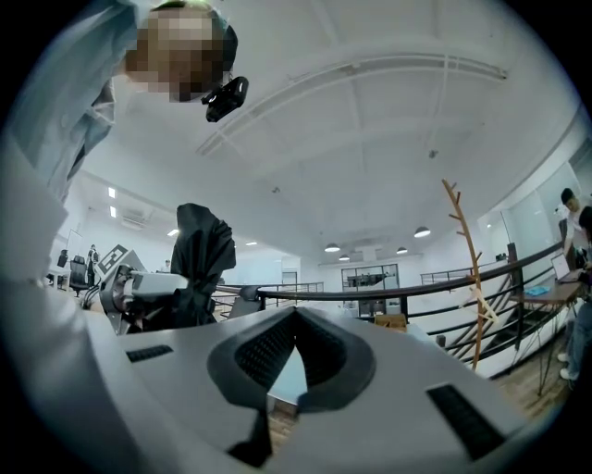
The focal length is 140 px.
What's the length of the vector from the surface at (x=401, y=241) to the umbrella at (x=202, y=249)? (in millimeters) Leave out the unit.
7881
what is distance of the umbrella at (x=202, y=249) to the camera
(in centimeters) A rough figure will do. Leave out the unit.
17
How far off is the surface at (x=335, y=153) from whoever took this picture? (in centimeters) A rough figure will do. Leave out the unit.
271
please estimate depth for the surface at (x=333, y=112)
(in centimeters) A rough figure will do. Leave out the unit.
187
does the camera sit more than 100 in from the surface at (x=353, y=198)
yes
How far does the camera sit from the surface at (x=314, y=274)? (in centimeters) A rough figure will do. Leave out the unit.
652
